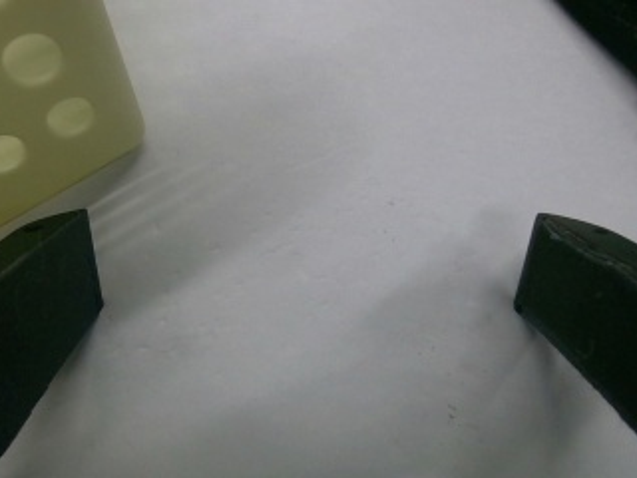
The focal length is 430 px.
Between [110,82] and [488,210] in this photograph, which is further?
[488,210]

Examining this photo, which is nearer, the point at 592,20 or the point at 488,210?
the point at 488,210

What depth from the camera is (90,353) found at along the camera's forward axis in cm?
8.6

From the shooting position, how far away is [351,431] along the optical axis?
0.09m

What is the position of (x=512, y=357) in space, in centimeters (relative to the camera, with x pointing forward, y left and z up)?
(9.6, -4.1, -2.5)

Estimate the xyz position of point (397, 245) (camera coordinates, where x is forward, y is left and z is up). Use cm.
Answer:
(10.4, -1.8, -0.2)

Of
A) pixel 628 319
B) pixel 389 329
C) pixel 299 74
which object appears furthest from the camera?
pixel 299 74

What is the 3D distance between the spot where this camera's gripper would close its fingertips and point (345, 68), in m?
0.05

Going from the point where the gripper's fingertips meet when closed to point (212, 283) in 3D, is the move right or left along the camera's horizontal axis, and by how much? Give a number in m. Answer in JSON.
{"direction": "left", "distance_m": 0.024}

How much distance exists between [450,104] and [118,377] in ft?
0.36

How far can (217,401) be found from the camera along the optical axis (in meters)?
0.09

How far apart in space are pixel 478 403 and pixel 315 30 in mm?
109

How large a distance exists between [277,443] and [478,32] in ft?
0.42

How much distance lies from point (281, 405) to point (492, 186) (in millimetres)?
75

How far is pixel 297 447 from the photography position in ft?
0.28

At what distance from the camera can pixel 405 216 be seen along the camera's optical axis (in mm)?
107

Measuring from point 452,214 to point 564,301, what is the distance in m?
0.04

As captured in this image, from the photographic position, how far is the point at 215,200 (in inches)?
4.09

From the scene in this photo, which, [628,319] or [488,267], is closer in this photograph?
[628,319]

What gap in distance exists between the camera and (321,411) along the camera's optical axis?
0.09 metres

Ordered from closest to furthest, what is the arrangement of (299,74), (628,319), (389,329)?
(628,319) < (389,329) < (299,74)

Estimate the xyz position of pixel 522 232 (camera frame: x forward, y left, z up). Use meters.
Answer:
(0.109, -0.049, 0.002)

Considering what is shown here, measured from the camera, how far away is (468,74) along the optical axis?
12.9 centimetres

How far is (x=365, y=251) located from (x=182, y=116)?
0.197ft

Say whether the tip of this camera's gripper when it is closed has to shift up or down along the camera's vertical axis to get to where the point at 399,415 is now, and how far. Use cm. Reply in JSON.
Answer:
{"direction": "down", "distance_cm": 3.4}

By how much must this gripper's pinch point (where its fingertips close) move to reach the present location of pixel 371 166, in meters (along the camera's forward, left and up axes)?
(0.000, -0.013, 0.021)

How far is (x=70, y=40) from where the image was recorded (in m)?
0.07
